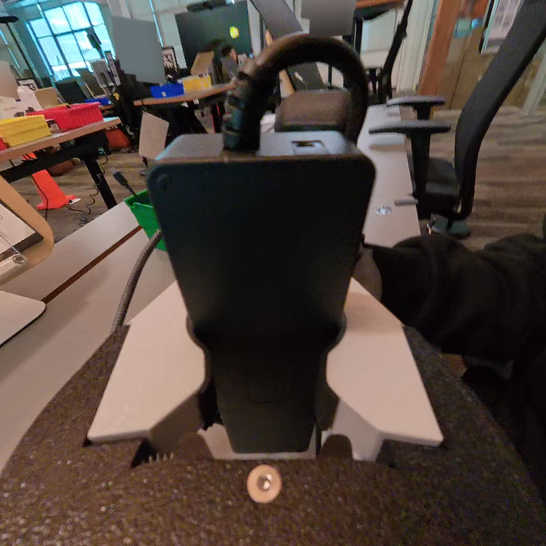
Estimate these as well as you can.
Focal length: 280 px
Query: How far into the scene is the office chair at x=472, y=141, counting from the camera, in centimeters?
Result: 96.2cm
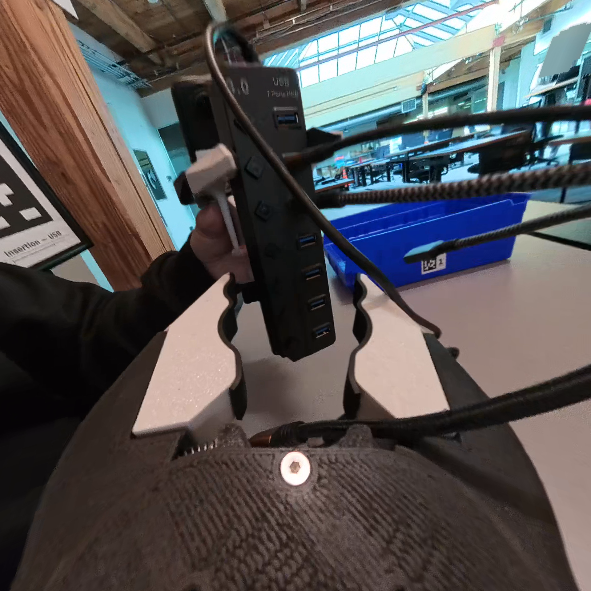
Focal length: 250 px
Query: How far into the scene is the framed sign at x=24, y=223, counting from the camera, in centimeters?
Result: 55.8cm
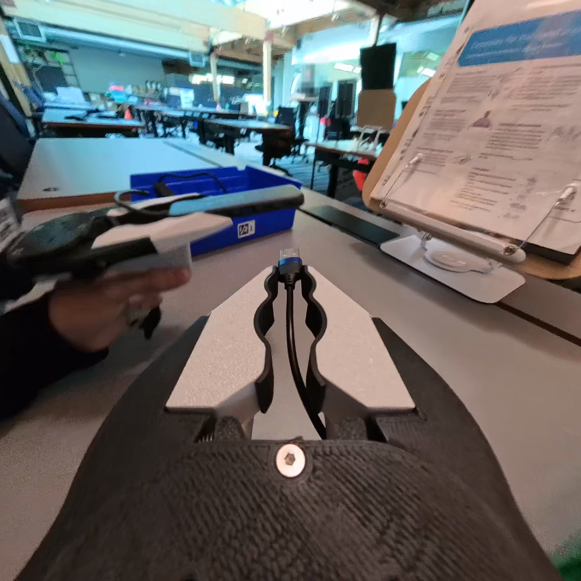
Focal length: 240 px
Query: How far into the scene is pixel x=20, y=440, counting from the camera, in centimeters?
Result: 19.5cm
